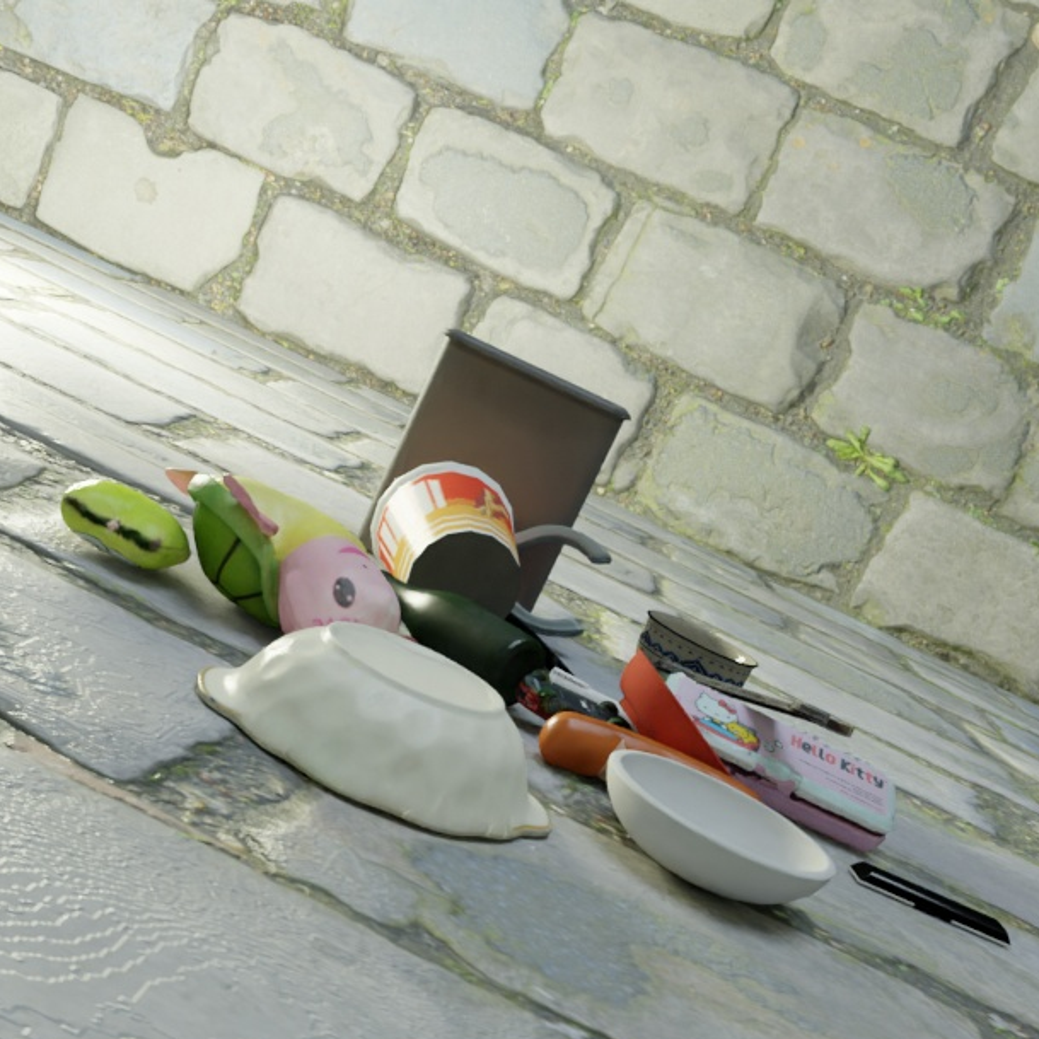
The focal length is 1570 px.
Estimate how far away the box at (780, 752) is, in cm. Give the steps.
Edges: (666, 683), (892, 823)
Physical size ≈ 20.6 cm
Size in the image = sqrt((892 - 666)^2 + (823 - 683)^2) = 266 px
Depth = focal length * physical size / size in the image = 1570 * 20.6 / 266 = 121.6 cm
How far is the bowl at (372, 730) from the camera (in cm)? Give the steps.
Edges: (200, 674), (550, 832)
Physical size ≈ 21.6 cm
Size in the image = sqrt((550 - 200)^2 + (832 - 674)^2) = 384 px
Depth = focal length * physical size / size in the image = 1570 * 21.6 / 384 = 88.3 cm
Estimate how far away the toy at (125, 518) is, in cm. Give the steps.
Edges: (65, 490), (189, 557)
Physical size ≈ 9.5 cm
Size in the image = sqrt((189 - 65)^2 + (557 - 490)^2) = 141 px
Depth = focal length * physical size / size in the image = 1570 * 9.5 / 141 = 105.8 cm
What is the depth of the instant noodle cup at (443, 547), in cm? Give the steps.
Edges: (366, 534), (515, 534)
Physical size ≈ 12.4 cm
Size in the image = 515 - 366 = 149 px
Depth = focal length * physical size / size in the image = 1570 * 12.4 / 149 = 130.7 cm
